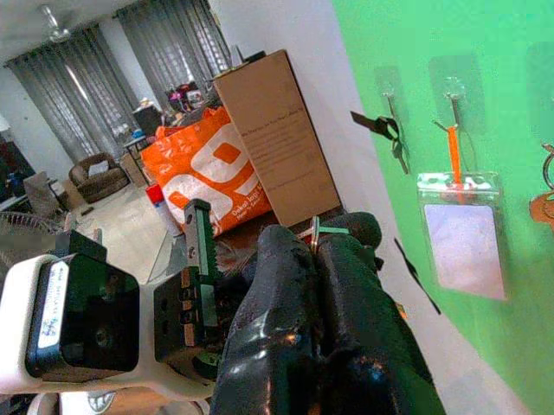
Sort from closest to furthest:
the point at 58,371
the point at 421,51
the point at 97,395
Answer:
the point at 58,371 → the point at 97,395 → the point at 421,51

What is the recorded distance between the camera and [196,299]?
0.16 m

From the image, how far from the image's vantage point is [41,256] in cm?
13.4

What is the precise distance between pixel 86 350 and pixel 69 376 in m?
0.01

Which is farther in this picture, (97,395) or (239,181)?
(239,181)

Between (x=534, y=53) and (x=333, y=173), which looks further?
(x=333, y=173)

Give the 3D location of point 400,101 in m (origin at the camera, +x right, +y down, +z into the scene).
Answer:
(0.111, -0.094, 0.313)

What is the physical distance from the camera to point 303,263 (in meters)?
0.08

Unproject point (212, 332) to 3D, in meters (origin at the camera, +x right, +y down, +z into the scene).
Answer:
(-0.029, 0.057, 0.154)

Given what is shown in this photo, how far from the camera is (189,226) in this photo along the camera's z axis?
185mm

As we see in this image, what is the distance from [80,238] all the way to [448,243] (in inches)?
10.07

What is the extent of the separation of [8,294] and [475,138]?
0.866ft

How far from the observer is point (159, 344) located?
155mm

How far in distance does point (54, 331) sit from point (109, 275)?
3.5 cm

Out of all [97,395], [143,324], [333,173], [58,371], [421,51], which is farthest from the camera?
[333,173]

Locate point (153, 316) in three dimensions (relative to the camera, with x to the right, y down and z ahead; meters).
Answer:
(-0.059, 0.052, 0.164)

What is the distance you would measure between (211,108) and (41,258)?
0.88 metres

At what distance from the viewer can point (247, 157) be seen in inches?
35.59

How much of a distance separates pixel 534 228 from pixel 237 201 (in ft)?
2.53

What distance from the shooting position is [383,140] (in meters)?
0.40

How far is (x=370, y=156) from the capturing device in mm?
470

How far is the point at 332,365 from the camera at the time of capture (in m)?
0.06

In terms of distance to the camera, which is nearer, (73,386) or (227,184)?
(73,386)
